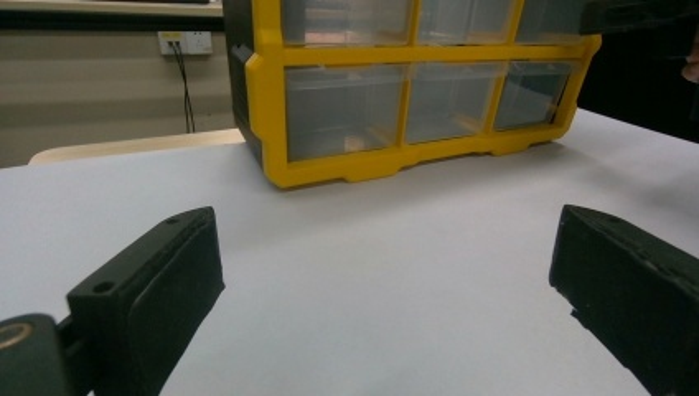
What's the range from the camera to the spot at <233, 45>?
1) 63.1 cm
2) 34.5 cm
2)
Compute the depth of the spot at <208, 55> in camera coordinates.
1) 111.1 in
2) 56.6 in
2)
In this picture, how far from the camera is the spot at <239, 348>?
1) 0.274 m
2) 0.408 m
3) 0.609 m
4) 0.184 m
4)
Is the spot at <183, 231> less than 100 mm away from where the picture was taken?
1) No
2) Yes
2)
